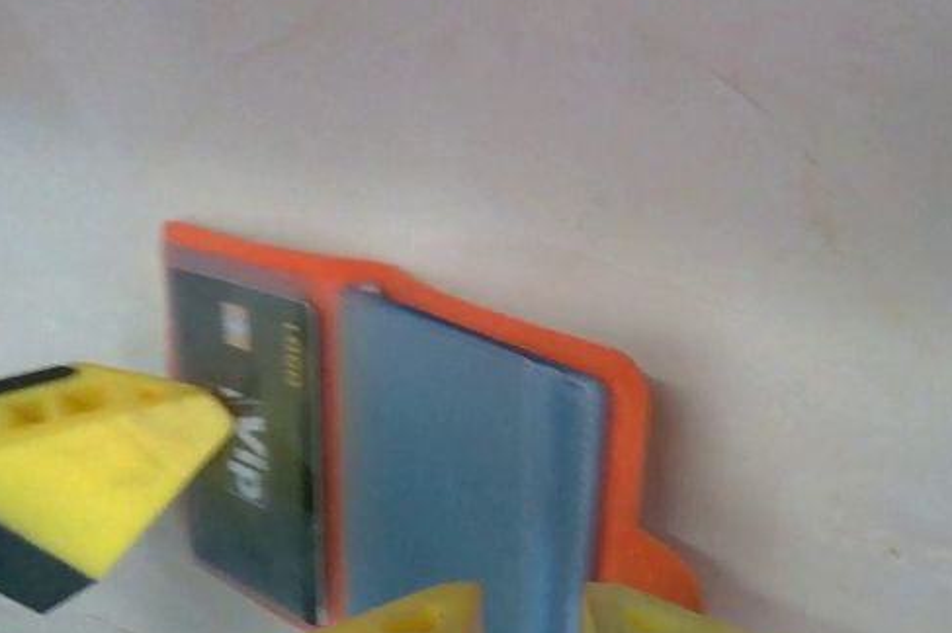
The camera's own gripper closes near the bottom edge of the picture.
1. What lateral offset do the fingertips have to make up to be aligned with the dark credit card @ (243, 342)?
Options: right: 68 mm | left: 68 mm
left: 68 mm
